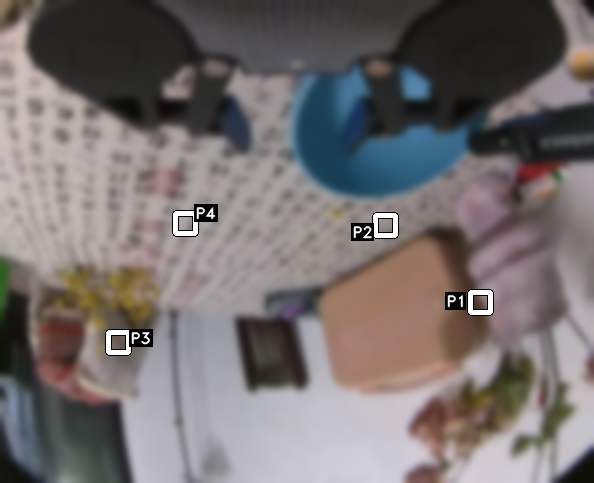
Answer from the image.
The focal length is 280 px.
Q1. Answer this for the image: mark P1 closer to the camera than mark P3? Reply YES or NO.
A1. YES

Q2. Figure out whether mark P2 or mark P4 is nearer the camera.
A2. mark P4

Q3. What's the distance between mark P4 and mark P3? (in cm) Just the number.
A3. 83.8

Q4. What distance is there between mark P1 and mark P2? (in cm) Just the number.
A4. 22.6

